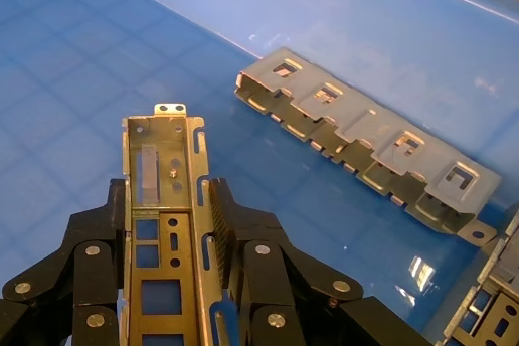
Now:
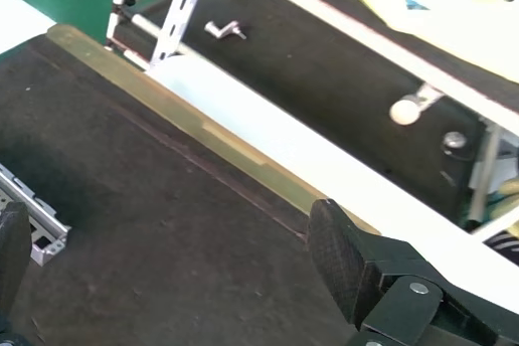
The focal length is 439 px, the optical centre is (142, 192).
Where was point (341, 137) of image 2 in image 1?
out of view
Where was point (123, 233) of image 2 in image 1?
out of view
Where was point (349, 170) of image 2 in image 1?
out of view
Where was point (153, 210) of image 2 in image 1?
out of view
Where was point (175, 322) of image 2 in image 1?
out of view
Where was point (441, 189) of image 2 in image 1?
out of view
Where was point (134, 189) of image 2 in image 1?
out of view
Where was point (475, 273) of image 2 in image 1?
out of view
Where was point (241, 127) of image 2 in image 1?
out of view
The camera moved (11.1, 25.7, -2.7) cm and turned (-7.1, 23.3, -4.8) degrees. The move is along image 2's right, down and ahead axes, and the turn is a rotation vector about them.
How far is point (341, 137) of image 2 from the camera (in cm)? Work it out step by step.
Same point in image 1: out of view, so can't triangulate
Depth ~ 130.0 cm
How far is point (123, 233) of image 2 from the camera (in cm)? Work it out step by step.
Same point in image 1: out of view, so can't triangulate
Depth ~ 39.4 cm
